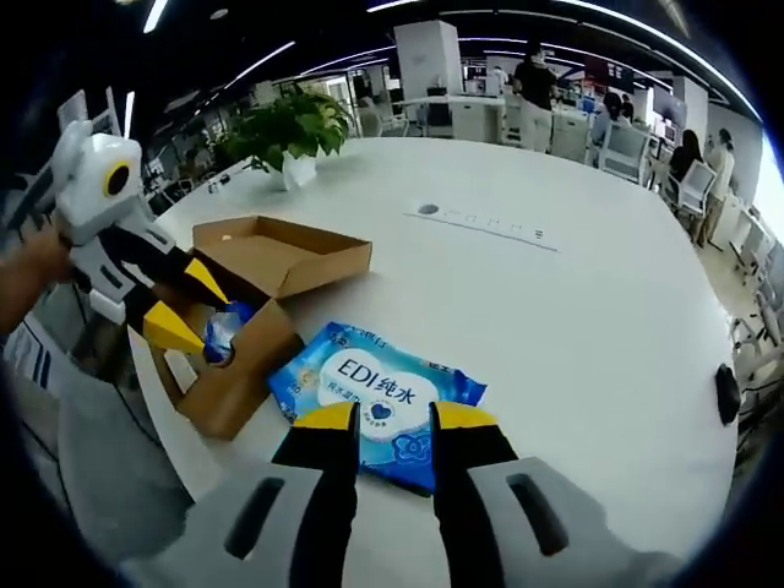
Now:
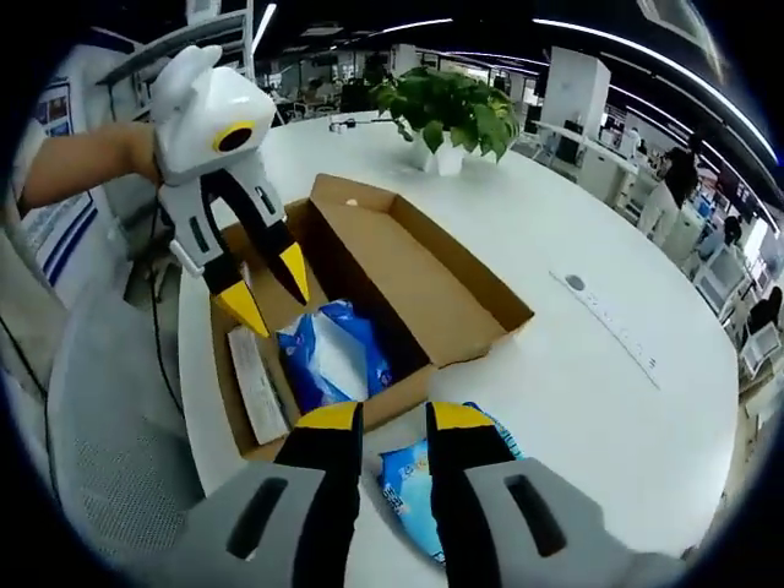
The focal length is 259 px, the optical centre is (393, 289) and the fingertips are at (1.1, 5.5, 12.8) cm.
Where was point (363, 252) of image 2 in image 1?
[241, 268]
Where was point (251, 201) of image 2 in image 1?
[146, 241]
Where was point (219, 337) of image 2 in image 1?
[160, 362]
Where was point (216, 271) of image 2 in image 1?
[134, 300]
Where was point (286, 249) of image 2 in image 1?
[188, 265]
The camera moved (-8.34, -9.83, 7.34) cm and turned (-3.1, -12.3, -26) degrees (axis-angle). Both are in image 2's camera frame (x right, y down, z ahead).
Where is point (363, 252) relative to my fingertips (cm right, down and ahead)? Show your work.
Match in image 1: (241, 268)
Lens distortion: too large to triangulate
Depth by eye ≈ 27.0 cm
Right of the camera = (x - centre x) * depth / focal length = (363 - 393) * 27.0 / 259 = -3.1 cm
Down from the camera = (y - centre y) * depth / focal length = (252 - 289) * 27.0 / 259 = -3.9 cm
Offset = (right, down, depth) - fingertips = (-3.1, -3.9, 27.0) - (1.1, 5.5, 12.8) = (-4.2, -9.4, 14.2) cm
Between the fingers? no
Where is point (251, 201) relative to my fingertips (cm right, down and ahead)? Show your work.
Match in image 1: (146, 241)
Lens distortion: too large to triangulate
Depth by eye ≈ 16.5 cm
Right of the camera ≈ -10.6 cm
Down from the camera ≈ -6.6 cm
Offset = (right, down, depth) - fingertips = (-10.6, -6.6, 16.5) - (1.1, 5.5, 12.8) = (-11.7, -12.1, 3.7) cm
Between the fingers? no
